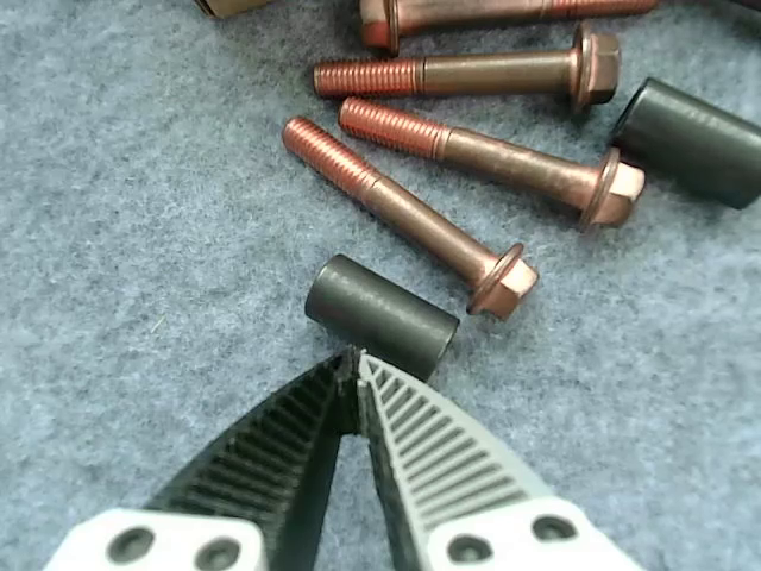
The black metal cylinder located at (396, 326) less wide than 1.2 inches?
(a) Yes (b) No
a
